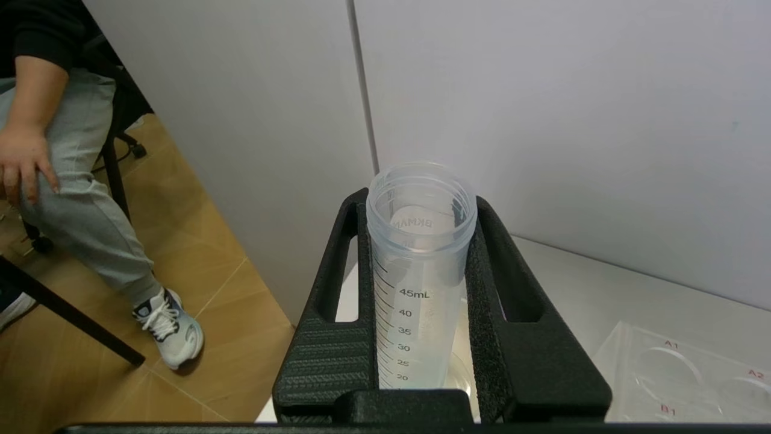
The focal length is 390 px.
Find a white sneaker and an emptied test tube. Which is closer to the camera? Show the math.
White sneaker: at (172, 328), depth: about 117.7 cm
Emptied test tube: at (418, 264), depth: about 10.9 cm
Compare the depths: 10.9 < 117.7
Closer to the camera: emptied test tube
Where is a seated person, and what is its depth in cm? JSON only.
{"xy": [60, 163], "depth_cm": 93.0}
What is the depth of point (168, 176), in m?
1.821
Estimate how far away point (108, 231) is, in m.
1.043
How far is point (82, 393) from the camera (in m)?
1.168
